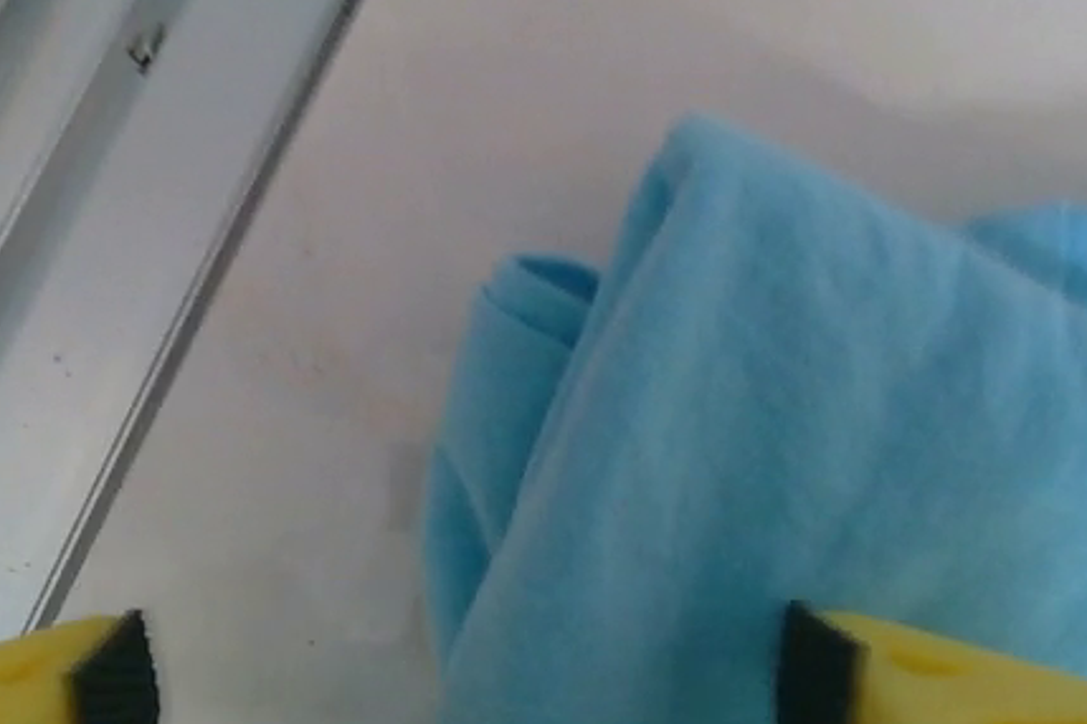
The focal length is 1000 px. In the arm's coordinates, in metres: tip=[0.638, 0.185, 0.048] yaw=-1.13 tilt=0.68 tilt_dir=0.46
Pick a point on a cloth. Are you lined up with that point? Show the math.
Cloth: pixel (827, 398)
Spot straight below the gripper: (463, 665)
Error right in the picture: about 0.035 m
Error up in the picture: about 0.025 m
Picture right, in the arm's axes = (cos(yaw), sin(yaw)) = (cos(-1.13), sin(-1.13)) = (0.427, -0.904)
Picture up, in the arm's axes = (-sin(yaw), cos(yaw)) = (0.904, 0.427)
Move = error right * picture right + error up * picture up = 0.035 * (0.427, -0.904) + 0.025 * (0.904, 0.427) = (0.038, -0.021) m
Target = tip + move = (0.638, 0.185) + (0.038, -0.021) = (0.676, 0.164) m
Length of the move = sqrt(0.038^2 + (-0.021)^2) = 0.043 m
Lined up (within 0.02 m)? 0.043 >= 0.02, so no
